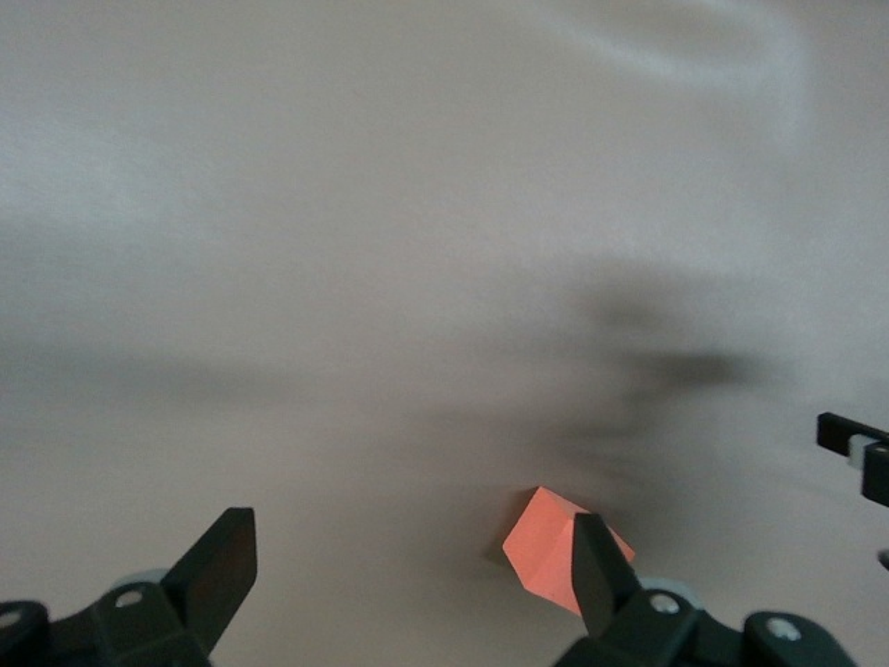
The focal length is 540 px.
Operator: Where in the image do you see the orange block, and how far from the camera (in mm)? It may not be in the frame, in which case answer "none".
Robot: column 545, row 546, 385 millimeters
